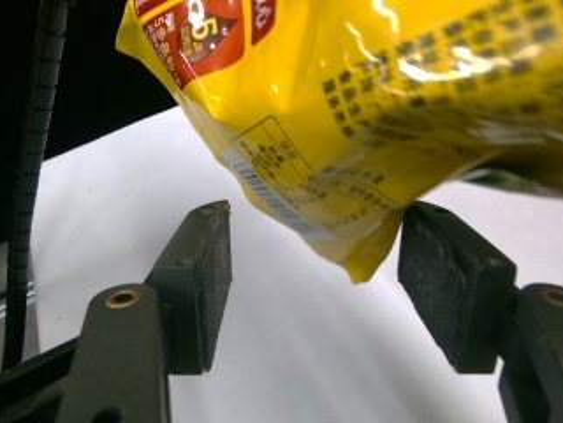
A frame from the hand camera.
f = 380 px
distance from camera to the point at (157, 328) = 63 mm
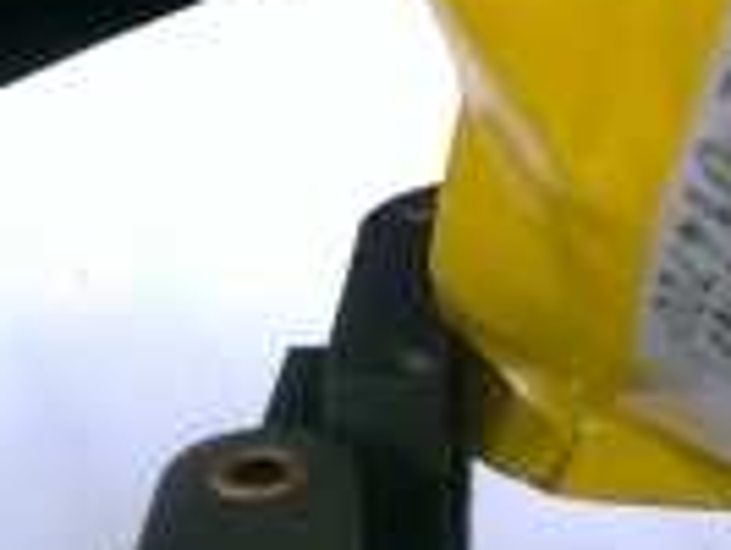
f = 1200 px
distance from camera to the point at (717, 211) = 61 mm
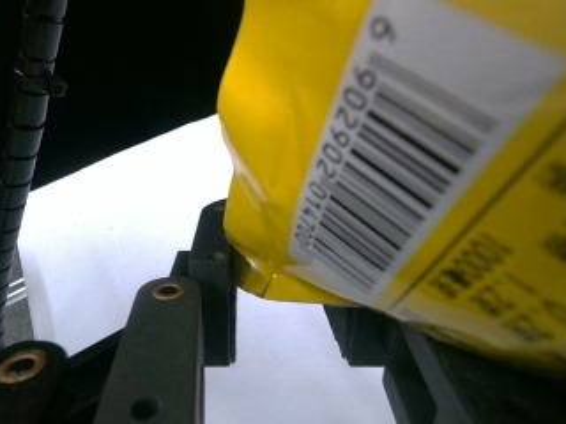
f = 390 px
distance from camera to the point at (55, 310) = 239 mm
